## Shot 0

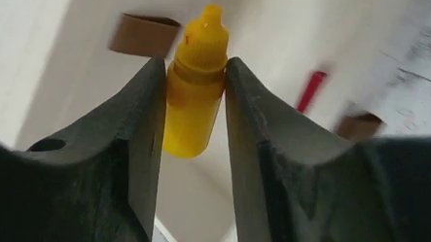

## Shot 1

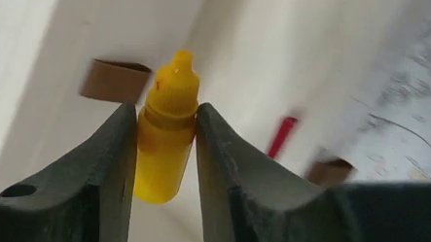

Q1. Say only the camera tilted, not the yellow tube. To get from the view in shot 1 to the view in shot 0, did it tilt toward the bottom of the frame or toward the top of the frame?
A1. toward the bottom of the frame

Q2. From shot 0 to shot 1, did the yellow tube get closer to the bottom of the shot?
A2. yes

